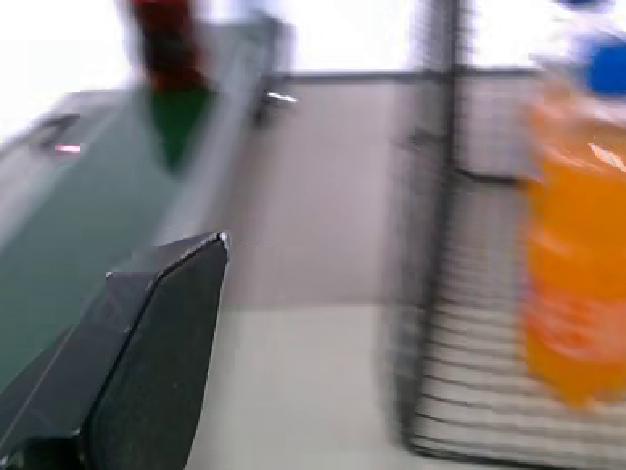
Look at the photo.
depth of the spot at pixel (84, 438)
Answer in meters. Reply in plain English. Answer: Its depth is about 0.062 metres.
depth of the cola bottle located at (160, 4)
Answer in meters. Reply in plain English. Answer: Its depth is about 0.483 metres.
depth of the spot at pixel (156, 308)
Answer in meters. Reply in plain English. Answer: Its depth is about 0.077 metres.
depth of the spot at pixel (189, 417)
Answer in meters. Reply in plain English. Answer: Its depth is about 0.088 metres.
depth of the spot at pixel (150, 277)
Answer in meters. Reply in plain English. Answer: Its depth is about 0.080 metres.
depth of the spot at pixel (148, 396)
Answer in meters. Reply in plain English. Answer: Its depth is about 0.074 metres.
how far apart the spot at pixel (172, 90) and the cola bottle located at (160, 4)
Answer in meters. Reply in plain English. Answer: It comes to 0.068 metres.
